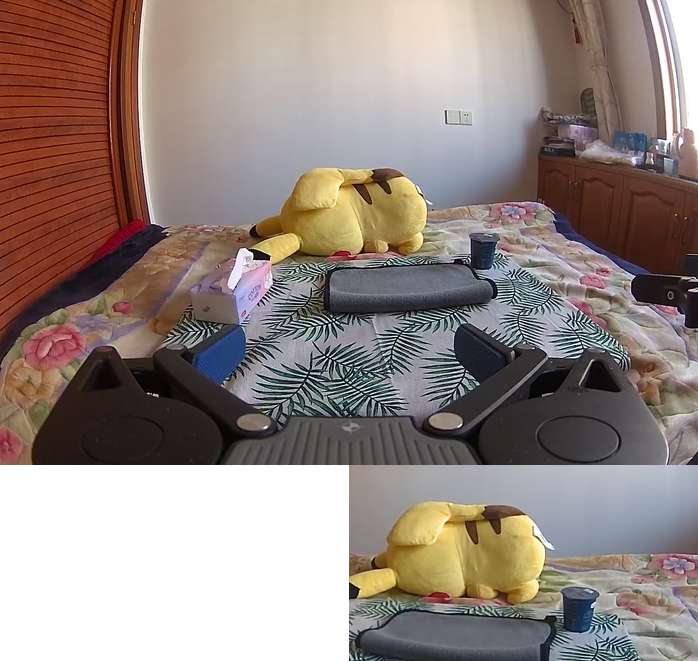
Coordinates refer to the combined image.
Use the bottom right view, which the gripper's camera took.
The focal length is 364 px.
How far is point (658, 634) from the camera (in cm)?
65.1
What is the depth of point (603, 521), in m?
1.747
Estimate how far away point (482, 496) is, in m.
1.794
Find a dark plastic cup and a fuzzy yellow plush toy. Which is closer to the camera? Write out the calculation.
Dark plastic cup: at (579, 609), depth: about 60.7 cm
Fuzzy yellow plush toy: at (467, 553), depth: about 82.5 cm
Compare the depths: 60.7 < 82.5
Closer to the camera: dark plastic cup
